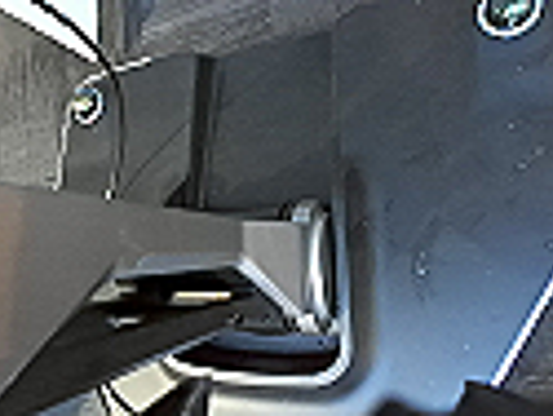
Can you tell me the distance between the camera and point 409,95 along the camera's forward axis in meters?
0.393

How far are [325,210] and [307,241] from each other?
45 millimetres

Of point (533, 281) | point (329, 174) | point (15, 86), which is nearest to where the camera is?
point (533, 281)

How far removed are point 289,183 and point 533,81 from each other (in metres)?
0.251

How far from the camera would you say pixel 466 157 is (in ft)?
1.185

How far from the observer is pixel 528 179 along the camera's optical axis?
0.342m

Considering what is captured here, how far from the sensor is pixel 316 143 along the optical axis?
44.4 centimetres

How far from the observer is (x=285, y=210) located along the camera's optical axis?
0.328 metres

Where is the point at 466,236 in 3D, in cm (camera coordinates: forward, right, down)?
(34.5, 16.9, 2.6)

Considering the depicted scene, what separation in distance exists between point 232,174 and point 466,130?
25.5 centimetres

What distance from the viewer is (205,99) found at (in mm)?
503

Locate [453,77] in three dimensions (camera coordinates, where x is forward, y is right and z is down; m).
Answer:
(0.383, 0.174, -0.128)

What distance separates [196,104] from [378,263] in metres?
0.296

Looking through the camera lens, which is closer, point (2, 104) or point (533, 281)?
point (533, 281)

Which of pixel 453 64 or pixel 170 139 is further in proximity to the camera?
pixel 170 139

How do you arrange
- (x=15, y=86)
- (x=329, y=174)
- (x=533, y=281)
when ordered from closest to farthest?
1. (x=533, y=281)
2. (x=329, y=174)
3. (x=15, y=86)

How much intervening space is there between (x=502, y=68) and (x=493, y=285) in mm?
204

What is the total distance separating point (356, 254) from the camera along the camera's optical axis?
37.1 centimetres

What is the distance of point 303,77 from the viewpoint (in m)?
0.481

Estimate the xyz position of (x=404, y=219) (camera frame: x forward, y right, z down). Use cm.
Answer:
(36.5, 12.0, 1.0)

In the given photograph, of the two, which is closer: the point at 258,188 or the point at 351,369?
the point at 351,369

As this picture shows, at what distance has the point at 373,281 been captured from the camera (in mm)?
362

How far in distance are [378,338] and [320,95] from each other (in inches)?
11.04
